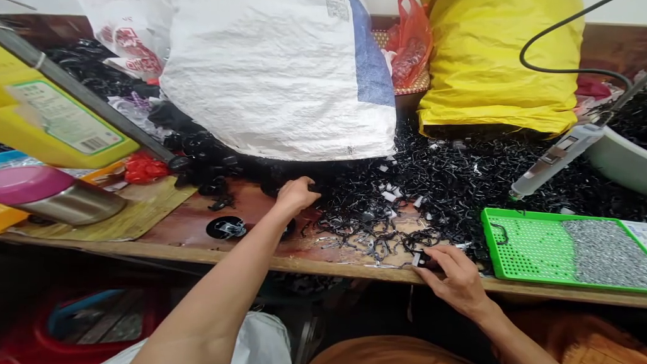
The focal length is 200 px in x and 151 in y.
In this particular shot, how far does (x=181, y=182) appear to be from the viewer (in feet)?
1.785

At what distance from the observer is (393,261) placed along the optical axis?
31.3cm

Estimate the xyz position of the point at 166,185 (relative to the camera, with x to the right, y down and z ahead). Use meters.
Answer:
(-0.313, 0.008, 0.550)

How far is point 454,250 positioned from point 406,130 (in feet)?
1.310

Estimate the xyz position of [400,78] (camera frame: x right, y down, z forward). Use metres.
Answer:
(0.184, -0.337, 0.446)

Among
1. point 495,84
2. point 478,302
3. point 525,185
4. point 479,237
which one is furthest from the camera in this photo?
point 495,84

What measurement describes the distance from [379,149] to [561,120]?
38.9cm

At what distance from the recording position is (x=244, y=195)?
0.507m

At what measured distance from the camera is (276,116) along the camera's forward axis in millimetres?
375

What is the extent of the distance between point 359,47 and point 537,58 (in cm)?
35.6

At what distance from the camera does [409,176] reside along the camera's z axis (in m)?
0.386

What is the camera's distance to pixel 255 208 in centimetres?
47.8

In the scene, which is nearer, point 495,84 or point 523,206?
point 523,206

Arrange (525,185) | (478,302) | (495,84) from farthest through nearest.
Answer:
(495,84) → (525,185) → (478,302)

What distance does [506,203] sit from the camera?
30.2 cm

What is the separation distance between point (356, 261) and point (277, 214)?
0.522ft

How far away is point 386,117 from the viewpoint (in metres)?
0.381

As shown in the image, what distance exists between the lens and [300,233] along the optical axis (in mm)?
397

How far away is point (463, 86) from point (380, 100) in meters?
0.224

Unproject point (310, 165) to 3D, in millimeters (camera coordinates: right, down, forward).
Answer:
(-25, -51, 491)

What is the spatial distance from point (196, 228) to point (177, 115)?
336 mm

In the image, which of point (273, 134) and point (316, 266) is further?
point (273, 134)
